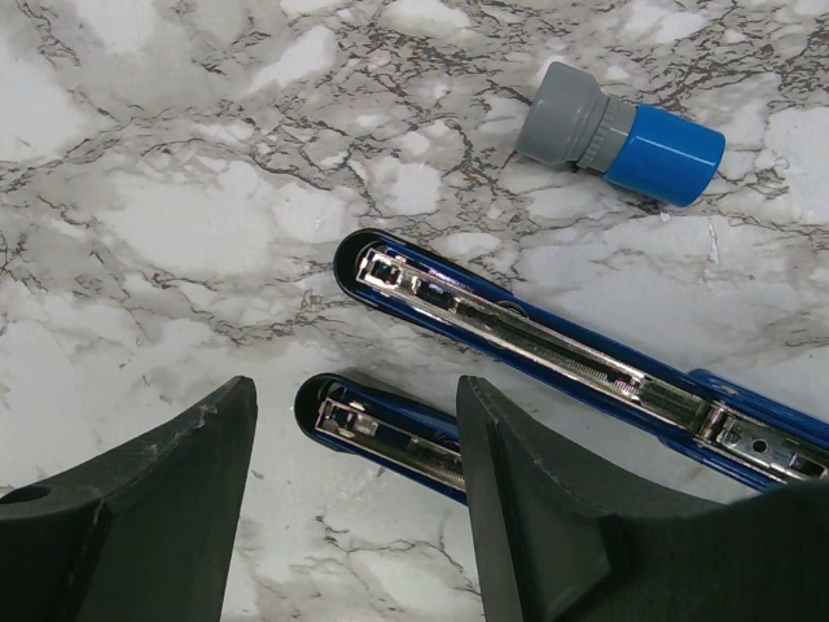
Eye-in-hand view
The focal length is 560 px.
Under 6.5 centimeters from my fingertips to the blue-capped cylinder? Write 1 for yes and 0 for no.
0
